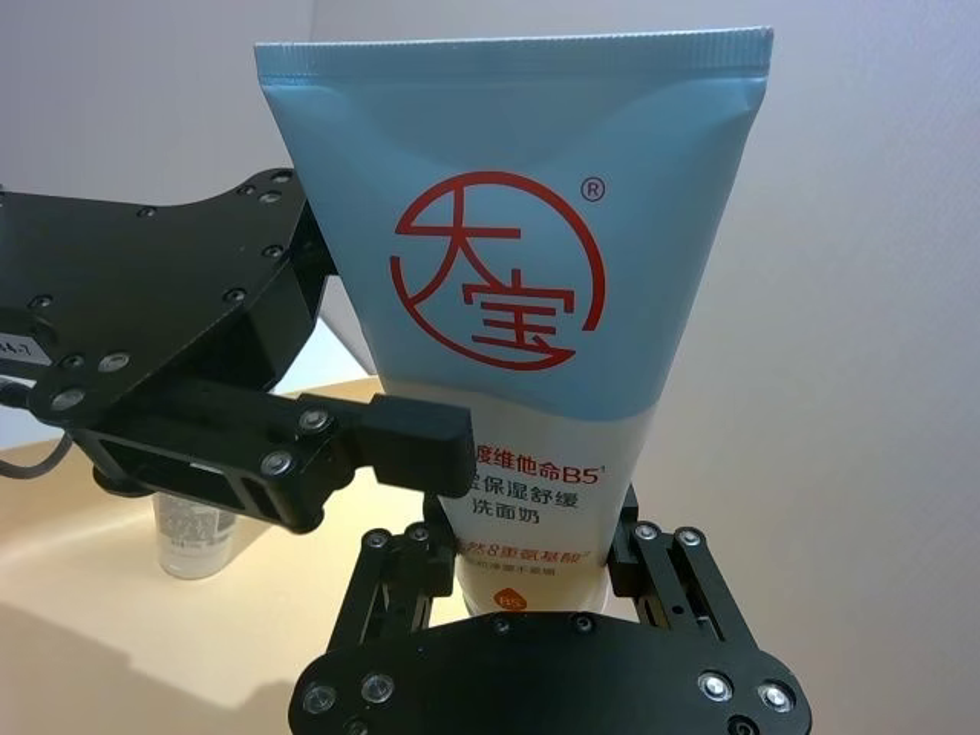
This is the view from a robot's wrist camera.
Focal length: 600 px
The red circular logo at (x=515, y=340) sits 11.4 cm from the camera.
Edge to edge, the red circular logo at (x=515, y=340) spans 3.8 cm.
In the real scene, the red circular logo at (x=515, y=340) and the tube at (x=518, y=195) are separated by 2.9 cm, point to point.
